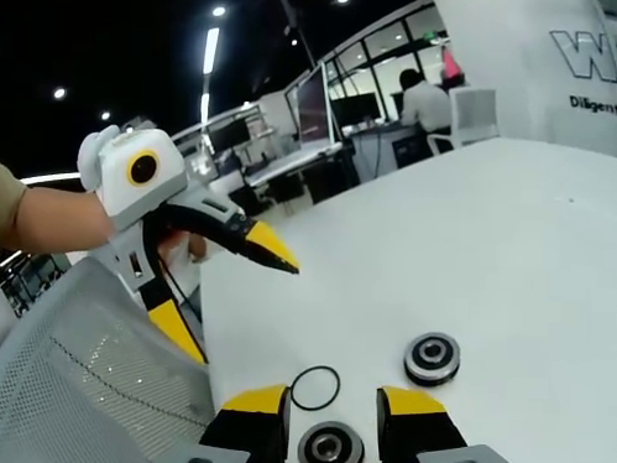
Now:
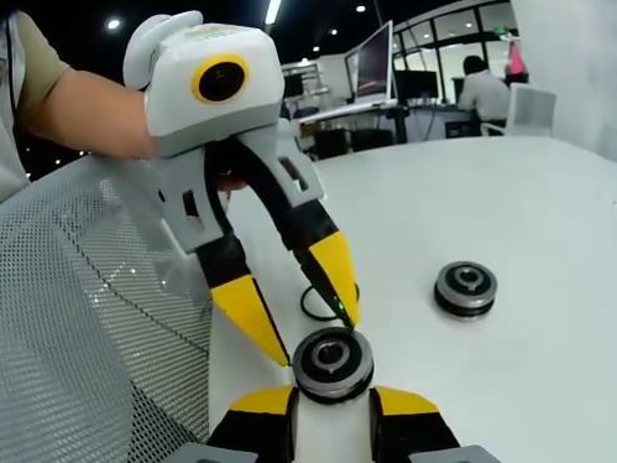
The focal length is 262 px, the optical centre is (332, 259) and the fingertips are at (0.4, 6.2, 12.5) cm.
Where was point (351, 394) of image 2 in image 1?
out of view
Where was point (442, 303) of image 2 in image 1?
[413, 379]
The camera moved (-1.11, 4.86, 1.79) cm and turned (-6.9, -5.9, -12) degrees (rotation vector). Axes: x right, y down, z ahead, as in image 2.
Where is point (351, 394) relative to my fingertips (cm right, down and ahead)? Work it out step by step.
In image 1: out of view, so can't triangulate
Depth by eye: about 11.6 cm
Right of the camera: about 0.9 cm
Down from the camera: about 6.6 cm
From the fingertips = (right, down, depth) - fingertips = (0.9, 6.6, 11.6) - (0.4, 6.2, 12.5) = (0.5, 0.4, -0.9) cm
Would the fingertips close on that exact spot? yes
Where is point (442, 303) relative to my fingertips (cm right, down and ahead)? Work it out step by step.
In image 1: (413, 379)
Lens distortion: too large to triangulate
Depth by eye: about 15.5 cm
Right of the camera: about 7.0 cm
Down from the camera: about 2.9 cm
From the fingertips = (right, down, depth) - fingertips = (7.0, 2.9, 15.5) - (0.4, 6.2, 12.5) = (6.6, -3.3, 3.0) cm
Would the fingertips close on that exact spot? no
